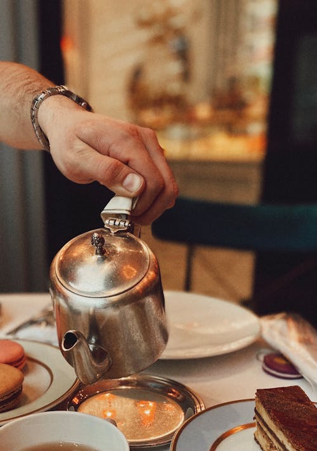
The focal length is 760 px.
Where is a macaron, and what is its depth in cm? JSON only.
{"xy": [279, 366], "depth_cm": 77.3}
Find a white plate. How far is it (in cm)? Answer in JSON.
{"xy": [206, 326], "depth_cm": 87.7}
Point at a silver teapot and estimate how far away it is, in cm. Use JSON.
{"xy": [108, 299], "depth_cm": 59.0}
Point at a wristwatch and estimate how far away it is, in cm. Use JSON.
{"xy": [39, 101], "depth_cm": 80.1}
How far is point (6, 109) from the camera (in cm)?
89.4
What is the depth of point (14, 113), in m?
0.876
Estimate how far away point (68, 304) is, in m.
0.598
